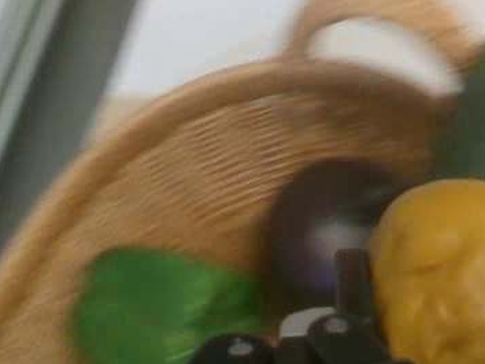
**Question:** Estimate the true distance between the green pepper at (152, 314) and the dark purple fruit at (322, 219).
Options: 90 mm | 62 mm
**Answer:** 90 mm

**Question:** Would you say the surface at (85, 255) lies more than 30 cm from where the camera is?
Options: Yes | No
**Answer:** Yes

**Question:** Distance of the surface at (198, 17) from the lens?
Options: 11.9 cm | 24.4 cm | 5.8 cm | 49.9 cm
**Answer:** 49.9 cm

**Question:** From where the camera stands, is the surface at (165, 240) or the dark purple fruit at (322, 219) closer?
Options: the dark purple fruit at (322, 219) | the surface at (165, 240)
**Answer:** the dark purple fruit at (322, 219)

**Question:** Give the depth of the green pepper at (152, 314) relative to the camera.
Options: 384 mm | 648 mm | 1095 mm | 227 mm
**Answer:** 384 mm

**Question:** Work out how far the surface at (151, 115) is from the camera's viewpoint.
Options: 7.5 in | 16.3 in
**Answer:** 16.3 in

